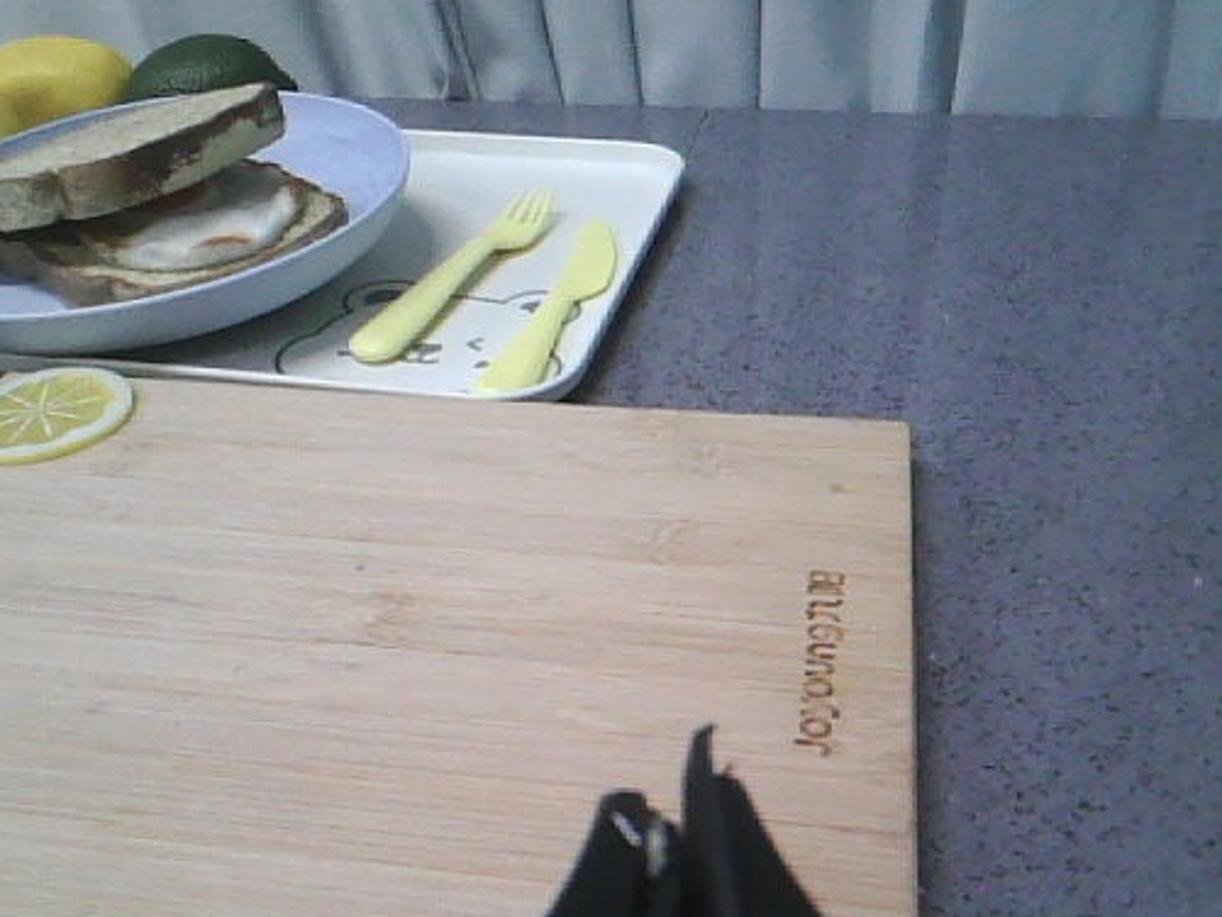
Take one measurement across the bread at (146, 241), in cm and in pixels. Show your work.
Real size ~ 13.1 cm
Endpoints: (18, 277), (331, 192)
Size in pixels = sqrt((331 - 18)**2 + (277 - 192)**2) = 324 px
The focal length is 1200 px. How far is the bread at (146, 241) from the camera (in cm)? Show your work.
Depth = focal length * real size / size in pixels = 1200 * 13.1 / 324 = 48.5 cm
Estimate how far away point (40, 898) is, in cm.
26.2
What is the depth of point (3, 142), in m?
0.541
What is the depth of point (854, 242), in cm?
56.7
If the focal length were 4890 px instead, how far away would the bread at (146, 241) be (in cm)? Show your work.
Depth = focal length * real size / size in pixels = 4890 * 13.1 / 324 = 197.7 cm
